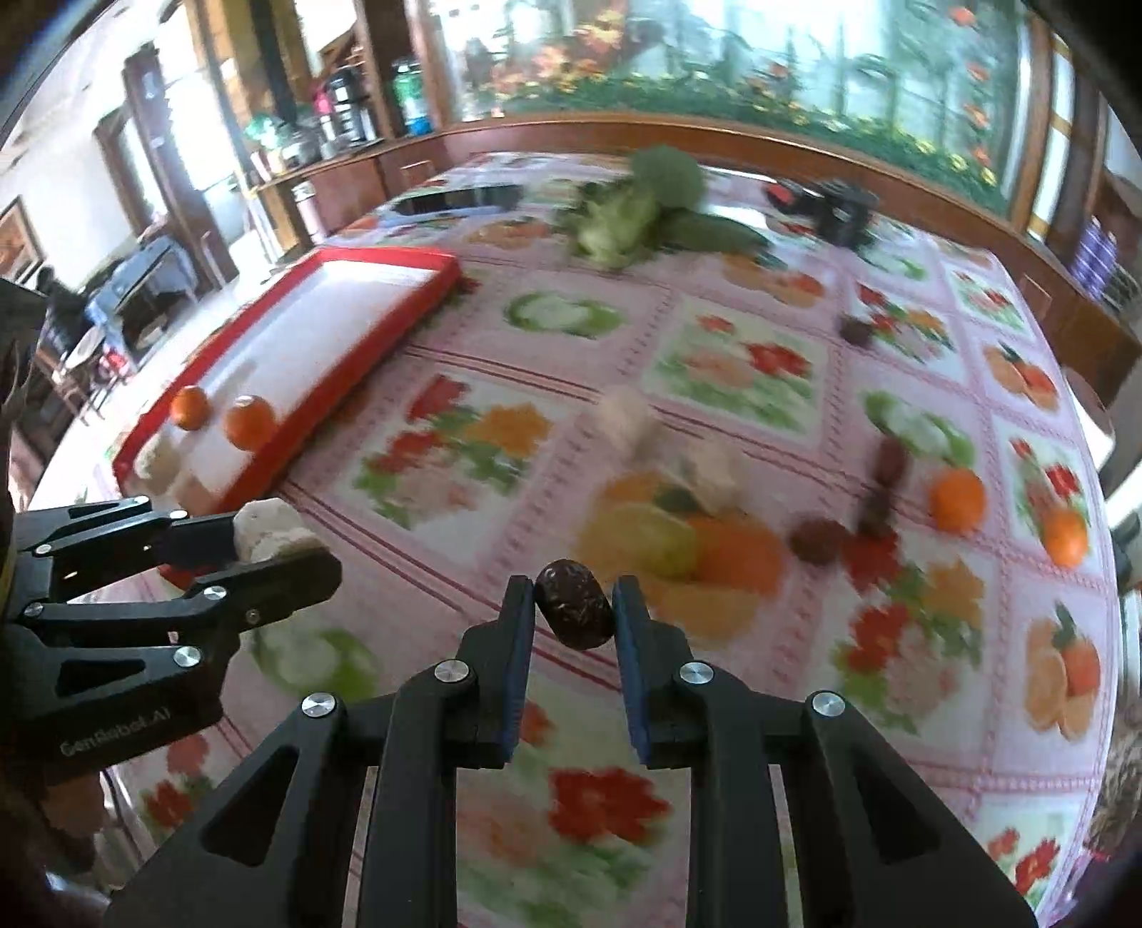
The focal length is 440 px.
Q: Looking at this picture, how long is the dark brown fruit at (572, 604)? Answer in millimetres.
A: 26 millimetres.
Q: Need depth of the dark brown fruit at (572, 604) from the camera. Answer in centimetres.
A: 11.3 centimetres.
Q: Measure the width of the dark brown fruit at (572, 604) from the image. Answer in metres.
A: 0.017 metres.
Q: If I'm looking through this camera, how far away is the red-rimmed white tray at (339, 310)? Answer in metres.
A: 0.318 metres.
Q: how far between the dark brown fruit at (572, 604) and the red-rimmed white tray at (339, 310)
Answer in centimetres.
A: 33.2 centimetres.
